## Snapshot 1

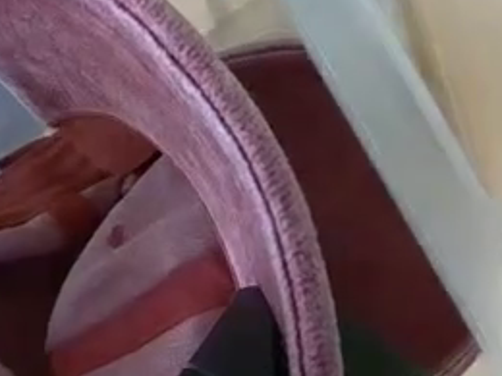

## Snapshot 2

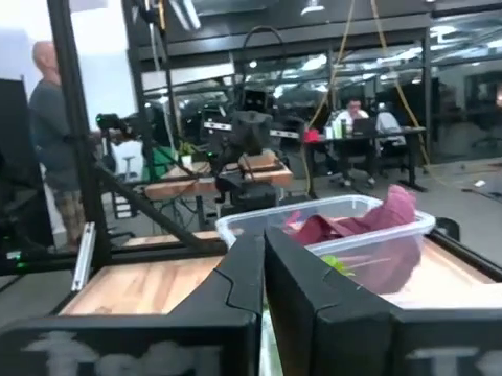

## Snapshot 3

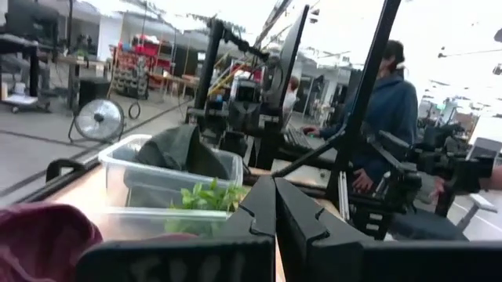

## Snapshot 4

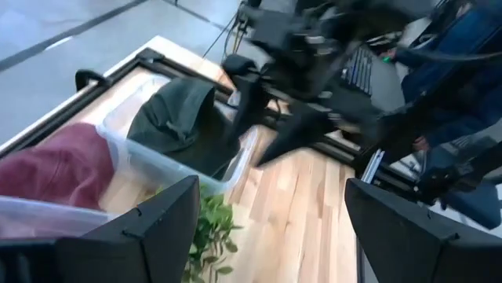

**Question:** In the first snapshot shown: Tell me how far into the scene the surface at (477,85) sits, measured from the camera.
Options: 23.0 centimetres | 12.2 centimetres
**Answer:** 23.0 centimetres

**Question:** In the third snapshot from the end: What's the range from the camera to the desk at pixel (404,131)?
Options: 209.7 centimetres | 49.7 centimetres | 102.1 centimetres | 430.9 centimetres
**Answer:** 430.9 centimetres

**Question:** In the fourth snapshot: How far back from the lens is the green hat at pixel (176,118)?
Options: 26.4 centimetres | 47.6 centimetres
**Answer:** 47.6 centimetres

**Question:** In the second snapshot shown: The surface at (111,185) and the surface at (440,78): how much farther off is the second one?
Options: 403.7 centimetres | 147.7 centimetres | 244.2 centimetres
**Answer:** 403.7 centimetres

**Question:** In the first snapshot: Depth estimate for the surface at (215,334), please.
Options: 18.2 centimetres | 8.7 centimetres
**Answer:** 8.7 centimetres

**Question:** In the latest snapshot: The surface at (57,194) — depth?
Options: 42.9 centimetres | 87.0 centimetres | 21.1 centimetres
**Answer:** 42.9 centimetres

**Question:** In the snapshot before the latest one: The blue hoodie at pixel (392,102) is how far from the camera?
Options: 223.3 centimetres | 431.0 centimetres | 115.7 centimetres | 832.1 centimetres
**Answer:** 115.7 centimetres

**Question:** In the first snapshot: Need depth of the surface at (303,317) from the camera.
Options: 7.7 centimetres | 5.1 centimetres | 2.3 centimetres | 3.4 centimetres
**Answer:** 7.7 centimetres

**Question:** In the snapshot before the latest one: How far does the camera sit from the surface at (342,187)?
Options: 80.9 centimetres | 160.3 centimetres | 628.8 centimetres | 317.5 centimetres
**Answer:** 80.9 centimetres

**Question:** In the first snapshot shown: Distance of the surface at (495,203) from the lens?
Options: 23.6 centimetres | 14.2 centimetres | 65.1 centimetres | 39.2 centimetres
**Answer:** 23.6 centimetres

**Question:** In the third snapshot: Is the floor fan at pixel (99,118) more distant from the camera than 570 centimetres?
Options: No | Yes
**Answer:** No

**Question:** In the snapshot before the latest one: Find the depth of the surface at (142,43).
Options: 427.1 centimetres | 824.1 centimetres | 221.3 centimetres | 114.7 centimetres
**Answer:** 427.1 centimetres

